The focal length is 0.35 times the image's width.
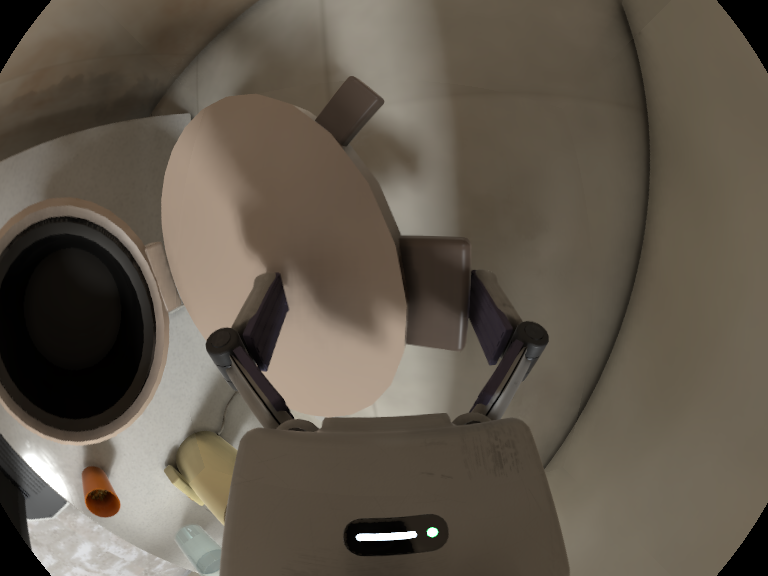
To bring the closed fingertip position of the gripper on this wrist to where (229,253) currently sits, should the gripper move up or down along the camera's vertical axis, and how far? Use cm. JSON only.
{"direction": "up", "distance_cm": 2.4}

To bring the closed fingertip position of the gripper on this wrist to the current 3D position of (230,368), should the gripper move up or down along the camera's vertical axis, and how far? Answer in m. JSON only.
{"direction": "down", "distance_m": 0.030}

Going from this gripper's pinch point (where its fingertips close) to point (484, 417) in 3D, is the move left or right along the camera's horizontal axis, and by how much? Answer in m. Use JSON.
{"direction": "right", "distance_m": 0.033}

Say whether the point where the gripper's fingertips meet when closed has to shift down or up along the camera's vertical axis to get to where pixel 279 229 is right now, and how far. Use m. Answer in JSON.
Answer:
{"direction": "up", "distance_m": 0.032}

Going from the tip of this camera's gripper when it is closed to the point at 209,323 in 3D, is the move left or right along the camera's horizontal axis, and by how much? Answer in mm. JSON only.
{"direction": "left", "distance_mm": 168}

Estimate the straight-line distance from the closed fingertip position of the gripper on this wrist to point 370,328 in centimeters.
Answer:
2.1

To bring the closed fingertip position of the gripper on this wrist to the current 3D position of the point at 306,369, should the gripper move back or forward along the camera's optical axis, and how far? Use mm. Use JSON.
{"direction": "forward", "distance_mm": 44}

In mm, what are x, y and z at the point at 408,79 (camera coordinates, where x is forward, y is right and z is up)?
(187, 22, 189)

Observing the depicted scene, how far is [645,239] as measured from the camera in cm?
14.4

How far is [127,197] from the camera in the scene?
25.9 centimetres

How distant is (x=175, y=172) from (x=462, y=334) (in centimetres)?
24.1

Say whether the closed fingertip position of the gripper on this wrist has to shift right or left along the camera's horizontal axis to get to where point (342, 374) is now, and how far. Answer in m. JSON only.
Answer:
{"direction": "left", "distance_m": 0.023}

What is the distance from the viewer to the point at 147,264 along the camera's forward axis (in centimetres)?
20.3

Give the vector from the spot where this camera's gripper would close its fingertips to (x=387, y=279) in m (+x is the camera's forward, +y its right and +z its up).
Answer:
(-0.015, 0.005, 0.004)

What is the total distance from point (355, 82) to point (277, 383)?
225 millimetres

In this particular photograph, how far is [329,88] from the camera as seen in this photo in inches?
8.65

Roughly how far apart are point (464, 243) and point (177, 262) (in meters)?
0.26

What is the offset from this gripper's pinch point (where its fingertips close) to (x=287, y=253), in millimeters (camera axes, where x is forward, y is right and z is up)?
(3, -49, 20)

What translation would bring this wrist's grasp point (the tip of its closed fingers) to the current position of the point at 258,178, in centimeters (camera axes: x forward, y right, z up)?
(-1.1, -6.5, 6.0)

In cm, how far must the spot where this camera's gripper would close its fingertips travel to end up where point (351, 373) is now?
6.2
